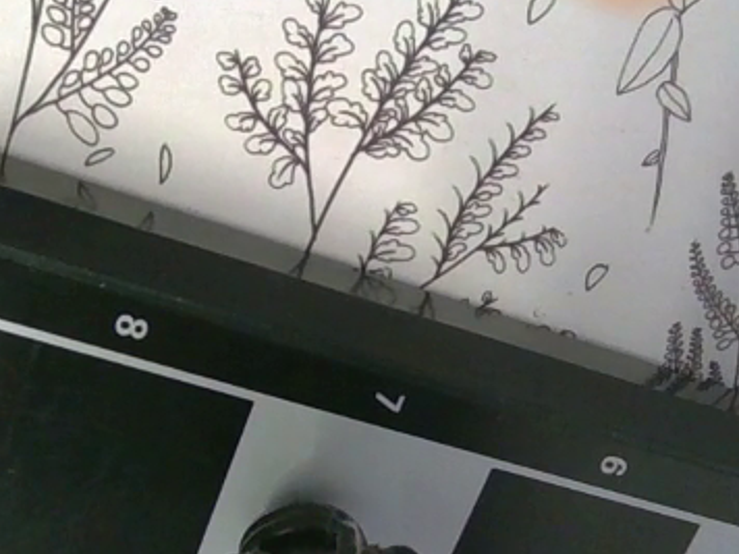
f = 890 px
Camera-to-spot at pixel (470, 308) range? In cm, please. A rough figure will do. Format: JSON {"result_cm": 12}
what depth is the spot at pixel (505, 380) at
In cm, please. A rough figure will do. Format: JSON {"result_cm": 11}
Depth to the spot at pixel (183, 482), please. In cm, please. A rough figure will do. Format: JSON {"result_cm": 11}
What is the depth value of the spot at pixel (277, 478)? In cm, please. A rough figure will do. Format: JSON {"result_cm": 11}
